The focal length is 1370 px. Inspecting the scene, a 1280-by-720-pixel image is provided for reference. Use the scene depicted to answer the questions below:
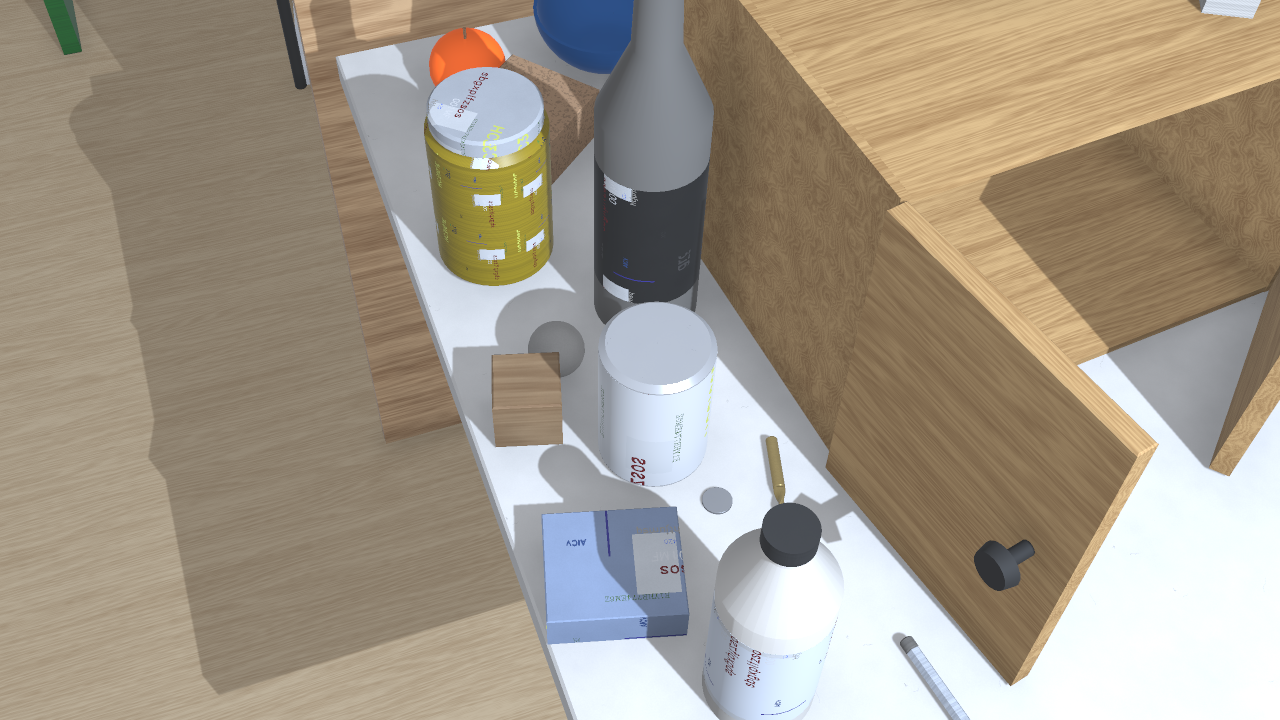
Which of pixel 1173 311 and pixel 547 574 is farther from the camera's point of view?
pixel 1173 311

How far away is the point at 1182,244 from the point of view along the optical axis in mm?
1054

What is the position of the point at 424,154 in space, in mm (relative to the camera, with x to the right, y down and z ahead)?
(-174, -166, 1103)

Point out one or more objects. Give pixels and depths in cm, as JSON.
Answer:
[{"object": "box", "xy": [614, 575], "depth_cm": 83.6}, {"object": "bottle", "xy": [772, 619], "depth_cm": 70.4}]

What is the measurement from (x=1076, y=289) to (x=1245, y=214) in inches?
5.51

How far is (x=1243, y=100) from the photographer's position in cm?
99.1

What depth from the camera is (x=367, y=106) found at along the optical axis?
3.728ft

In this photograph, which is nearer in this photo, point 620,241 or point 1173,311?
point 620,241

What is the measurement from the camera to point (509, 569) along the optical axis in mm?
1815

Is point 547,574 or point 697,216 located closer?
point 547,574

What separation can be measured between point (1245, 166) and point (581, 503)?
55.1 centimetres

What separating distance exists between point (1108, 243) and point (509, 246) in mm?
460

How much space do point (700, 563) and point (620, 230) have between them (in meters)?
0.224

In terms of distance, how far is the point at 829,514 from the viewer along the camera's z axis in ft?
2.958

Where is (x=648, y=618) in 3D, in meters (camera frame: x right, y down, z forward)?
(0.005, 0.155, 0.822)

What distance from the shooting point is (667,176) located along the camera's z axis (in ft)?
2.829

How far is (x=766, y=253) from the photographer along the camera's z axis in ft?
3.025

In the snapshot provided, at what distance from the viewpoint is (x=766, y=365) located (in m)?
0.978
